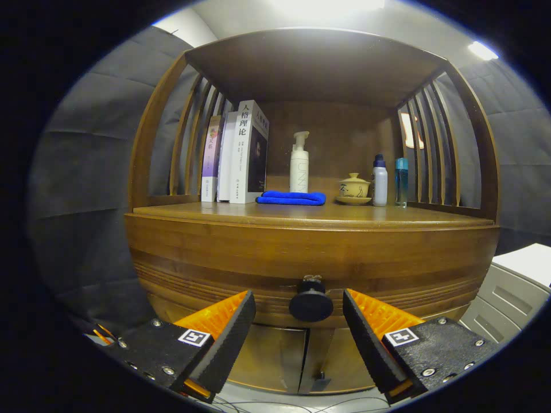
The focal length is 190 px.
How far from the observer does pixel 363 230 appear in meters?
0.161

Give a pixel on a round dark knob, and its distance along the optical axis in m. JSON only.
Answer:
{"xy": [311, 304], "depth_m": 0.133}

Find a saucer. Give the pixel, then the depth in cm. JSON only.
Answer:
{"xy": [354, 201], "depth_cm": 39.7}

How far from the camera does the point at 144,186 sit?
9.81 inches

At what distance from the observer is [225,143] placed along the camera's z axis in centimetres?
39.0

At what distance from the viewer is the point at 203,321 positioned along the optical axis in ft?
0.300

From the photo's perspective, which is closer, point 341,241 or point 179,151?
point 341,241

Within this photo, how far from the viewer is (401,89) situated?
1.043 ft

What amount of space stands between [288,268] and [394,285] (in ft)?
0.391

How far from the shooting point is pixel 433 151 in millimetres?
299

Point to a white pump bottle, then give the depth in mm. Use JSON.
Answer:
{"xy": [299, 163], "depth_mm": 424}

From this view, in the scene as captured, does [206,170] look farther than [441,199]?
Yes

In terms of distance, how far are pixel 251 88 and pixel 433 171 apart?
1.755 feet

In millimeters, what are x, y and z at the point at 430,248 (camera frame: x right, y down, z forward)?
(165, 50, 146)

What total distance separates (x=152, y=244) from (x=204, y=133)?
12.42 inches

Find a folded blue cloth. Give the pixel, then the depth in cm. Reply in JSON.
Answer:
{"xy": [291, 198], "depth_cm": 38.5}

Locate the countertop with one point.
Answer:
(328, 217)

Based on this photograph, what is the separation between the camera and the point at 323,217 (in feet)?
0.646

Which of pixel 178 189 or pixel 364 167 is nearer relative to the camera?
pixel 178 189

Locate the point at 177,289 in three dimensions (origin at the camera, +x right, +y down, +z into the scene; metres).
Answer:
(-0.140, 0.127, 0.210)

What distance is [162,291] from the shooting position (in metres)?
0.217

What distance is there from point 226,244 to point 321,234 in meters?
0.097
